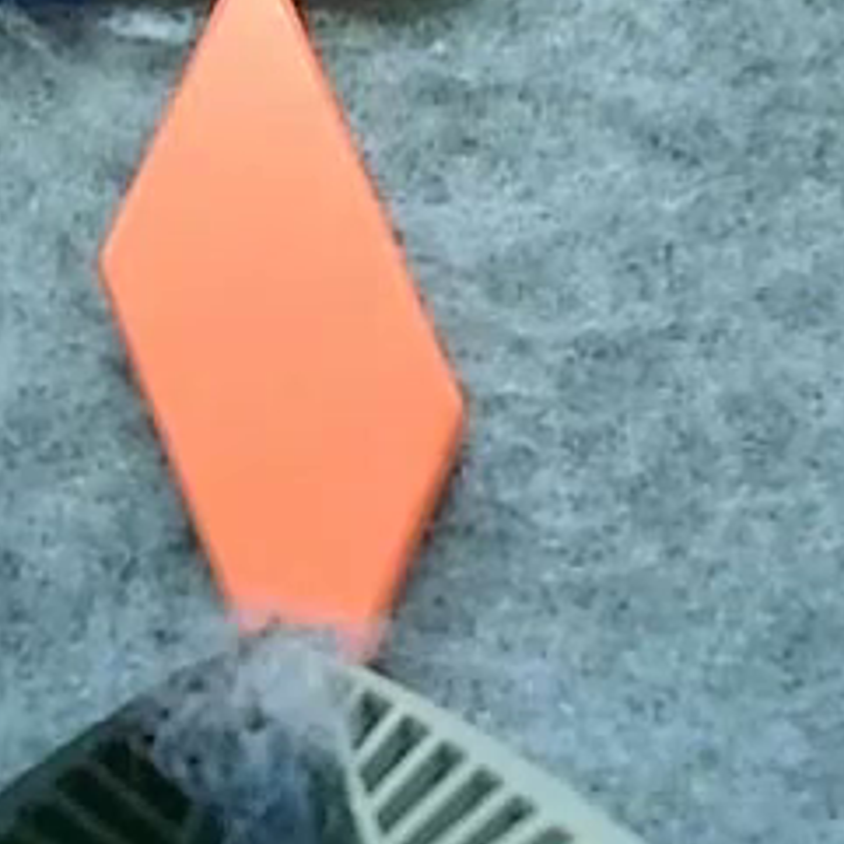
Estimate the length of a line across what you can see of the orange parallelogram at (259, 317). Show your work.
True span ≈ 2.5 cm
Edge pixels: (135, 370), (403, 257)
Span in pixels = √((403 - 135)² + (370 - 257)²) = 291 px
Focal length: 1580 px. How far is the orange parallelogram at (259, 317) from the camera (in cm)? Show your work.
Depth = focal length × true span / span in pixels = 1580 × 2.5 / 291 = 13.6 cm
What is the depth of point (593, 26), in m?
0.146
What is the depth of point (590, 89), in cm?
14.5
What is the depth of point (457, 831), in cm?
10.4
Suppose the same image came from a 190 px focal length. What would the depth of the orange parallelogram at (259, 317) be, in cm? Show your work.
Depth = focal length × true span / span in pixels = 190 × 2.5 / 291 = 1.6 cm
